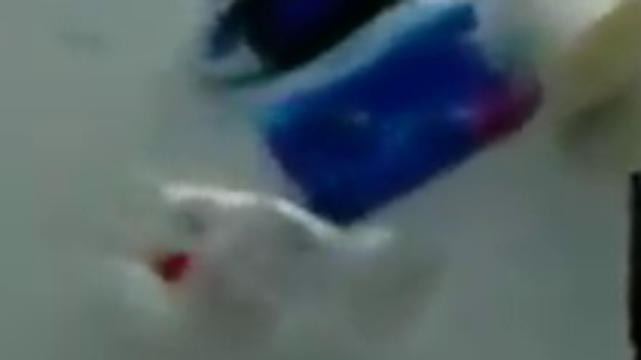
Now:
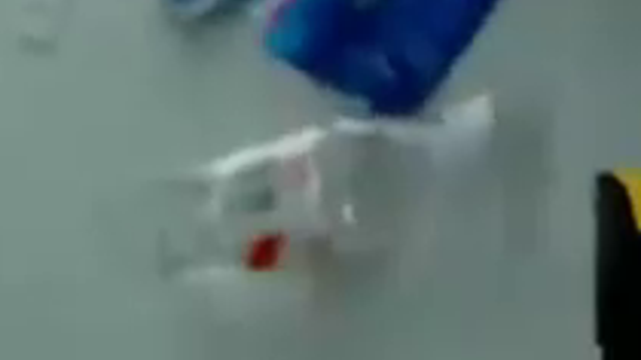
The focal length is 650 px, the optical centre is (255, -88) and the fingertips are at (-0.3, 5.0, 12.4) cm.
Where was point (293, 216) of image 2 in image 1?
[209, 250]
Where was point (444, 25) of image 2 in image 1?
[393, 168]
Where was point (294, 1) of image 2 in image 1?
[291, 100]
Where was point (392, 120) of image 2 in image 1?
[319, 218]
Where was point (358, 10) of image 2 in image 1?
[334, 128]
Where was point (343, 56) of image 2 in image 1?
[306, 156]
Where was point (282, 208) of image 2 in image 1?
[204, 241]
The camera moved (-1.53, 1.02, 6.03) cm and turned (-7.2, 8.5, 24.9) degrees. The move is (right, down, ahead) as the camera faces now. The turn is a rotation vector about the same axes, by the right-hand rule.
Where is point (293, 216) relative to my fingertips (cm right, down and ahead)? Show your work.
In image 1: (209, 250)
Lens distortion: too large to triangulate
Depth ≈ 22.2 cm
Right of the camera ≈ 1.4 cm
Down from the camera ≈ 11.3 cm
Offset = (right, down, depth) − fingertips = (1.4, 11.3, 22.2) − (-0.3, 5.0, 12.4) = (1.7, 6.3, 9.8) cm
Between the fingers? no
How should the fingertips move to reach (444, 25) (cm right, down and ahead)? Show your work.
In image 1: (393, 168)
Lens distortion: too large to triangulate
Depth ≈ 26.5 cm
Right of the camera ≈ 8.0 cm
Down from the camera ≈ 4.8 cm
Offset = (right, down, depth) − fingertips = (8.0, 4.8, 26.5) − (-0.3, 5.0, 12.4) = (8.3, -0.2, 14.1) cm
Between the fingers? no
